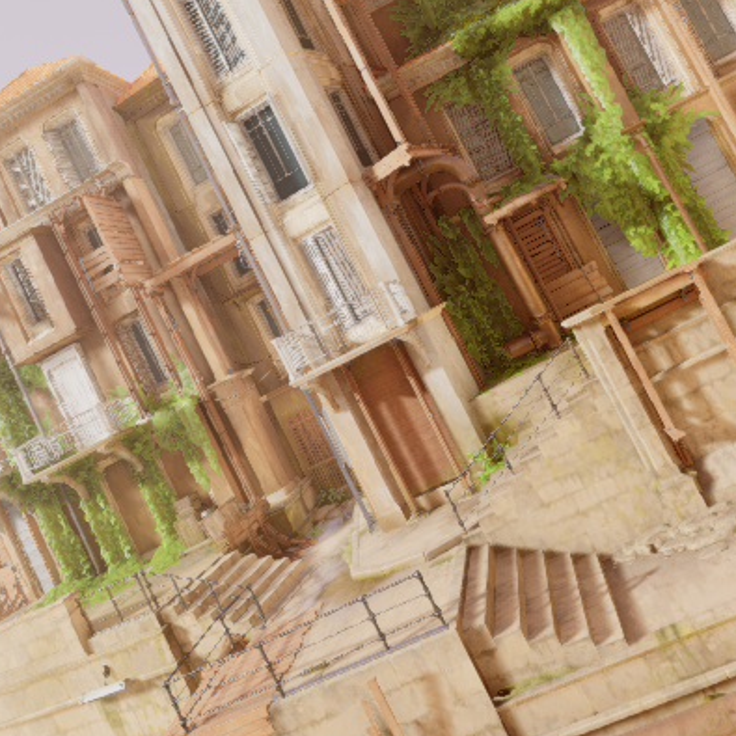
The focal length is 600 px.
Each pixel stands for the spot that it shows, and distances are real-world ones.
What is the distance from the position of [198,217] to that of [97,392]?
7155 millimetres

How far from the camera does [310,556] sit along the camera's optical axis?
1815 centimetres

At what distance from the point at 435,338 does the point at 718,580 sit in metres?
7.64

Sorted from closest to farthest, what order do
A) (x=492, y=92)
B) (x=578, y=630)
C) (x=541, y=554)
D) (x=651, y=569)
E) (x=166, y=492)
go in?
(x=578, y=630) → (x=651, y=569) → (x=541, y=554) → (x=492, y=92) → (x=166, y=492)

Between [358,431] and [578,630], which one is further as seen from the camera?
[358,431]

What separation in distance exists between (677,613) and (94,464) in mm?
18959

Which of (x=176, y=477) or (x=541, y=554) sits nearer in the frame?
(x=541, y=554)

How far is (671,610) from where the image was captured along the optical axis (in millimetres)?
10030

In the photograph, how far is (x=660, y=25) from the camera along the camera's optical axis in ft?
50.3

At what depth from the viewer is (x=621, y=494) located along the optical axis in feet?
40.0

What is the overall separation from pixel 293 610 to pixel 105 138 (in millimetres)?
16445

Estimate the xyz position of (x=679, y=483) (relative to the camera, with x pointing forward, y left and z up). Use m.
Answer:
(11.53, -6.00, -2.15)

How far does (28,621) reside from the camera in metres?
17.5

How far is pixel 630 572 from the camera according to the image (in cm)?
1159

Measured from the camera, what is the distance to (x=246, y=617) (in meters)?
15.1

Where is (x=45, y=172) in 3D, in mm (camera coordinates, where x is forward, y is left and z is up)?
(21391, 11532, 7128)

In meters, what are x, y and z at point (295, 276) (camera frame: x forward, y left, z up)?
(15.84, 1.91, 2.51)

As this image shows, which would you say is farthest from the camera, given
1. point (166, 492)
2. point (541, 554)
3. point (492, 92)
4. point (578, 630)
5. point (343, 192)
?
point (166, 492)

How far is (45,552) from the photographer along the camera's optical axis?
75.8 ft

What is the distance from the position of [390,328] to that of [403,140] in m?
4.85

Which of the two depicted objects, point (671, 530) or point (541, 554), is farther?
point (541, 554)

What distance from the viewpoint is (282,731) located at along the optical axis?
11.1 metres

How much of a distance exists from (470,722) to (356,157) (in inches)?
496
